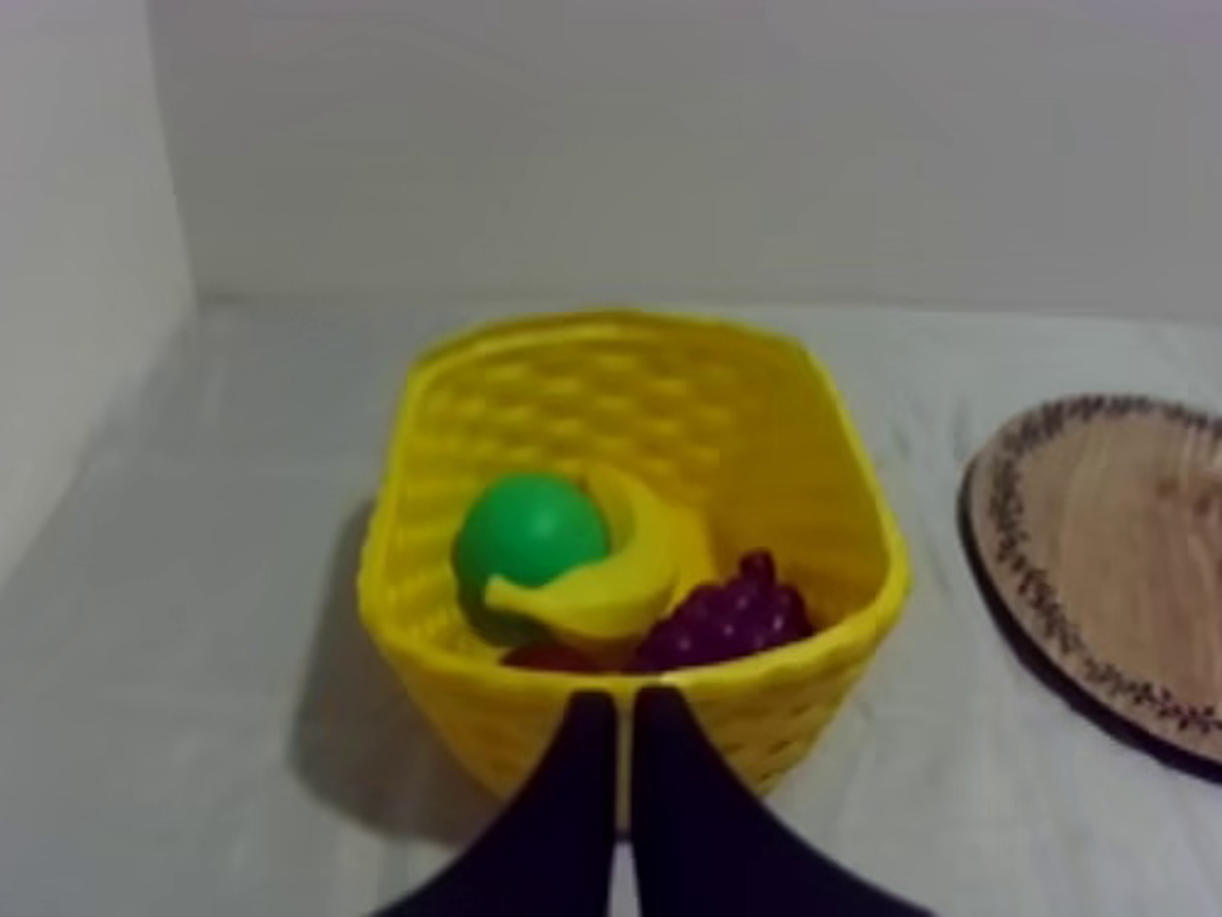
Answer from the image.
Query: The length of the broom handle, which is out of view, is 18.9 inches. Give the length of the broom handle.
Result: 18.9 inches
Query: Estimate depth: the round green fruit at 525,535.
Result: about 0.399 metres
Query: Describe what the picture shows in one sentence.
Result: A dark two-fingered gripper is in front of a yellow basket holding toy fruit, with a round wooden board to the right on a pale surface.
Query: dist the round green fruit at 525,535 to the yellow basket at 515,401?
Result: about 0.087 metres
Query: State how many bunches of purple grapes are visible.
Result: One bunch
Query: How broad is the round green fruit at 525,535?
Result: about 0.064 metres
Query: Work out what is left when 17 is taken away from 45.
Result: 28
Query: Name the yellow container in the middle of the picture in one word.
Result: Basket
